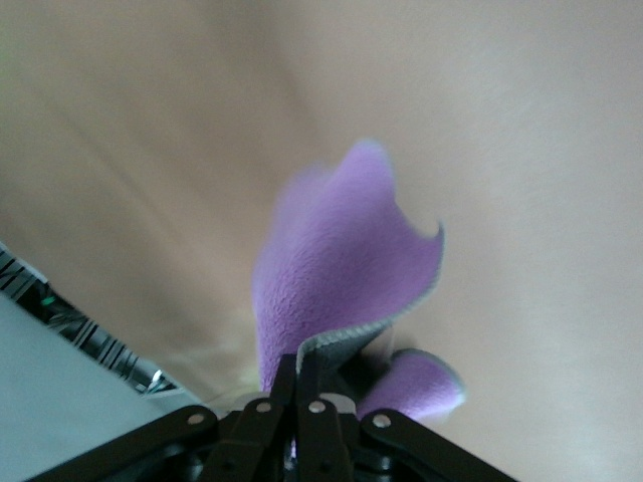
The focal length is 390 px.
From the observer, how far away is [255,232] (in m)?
0.58

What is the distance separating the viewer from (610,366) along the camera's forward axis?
685mm

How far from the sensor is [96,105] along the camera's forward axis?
482mm

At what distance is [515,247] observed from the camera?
544mm

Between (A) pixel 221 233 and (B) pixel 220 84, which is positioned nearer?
(B) pixel 220 84

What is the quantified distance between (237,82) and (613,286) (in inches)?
23.37

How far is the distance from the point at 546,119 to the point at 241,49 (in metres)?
0.34

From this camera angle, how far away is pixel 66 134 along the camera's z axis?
51.2 cm

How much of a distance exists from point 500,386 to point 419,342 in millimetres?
210

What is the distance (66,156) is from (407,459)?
1.983 feet

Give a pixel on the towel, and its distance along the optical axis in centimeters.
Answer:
[342,272], 19.4 centimeters

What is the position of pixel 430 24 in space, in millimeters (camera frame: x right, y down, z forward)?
(106, -221, 386)

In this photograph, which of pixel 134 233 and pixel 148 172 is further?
pixel 134 233

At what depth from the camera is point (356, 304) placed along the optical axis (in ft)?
0.59

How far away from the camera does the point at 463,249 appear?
557 mm

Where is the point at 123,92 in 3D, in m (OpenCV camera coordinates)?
(-0.244, -0.185, 0.467)

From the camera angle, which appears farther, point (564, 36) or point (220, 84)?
point (220, 84)

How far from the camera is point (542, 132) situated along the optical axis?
44.0cm
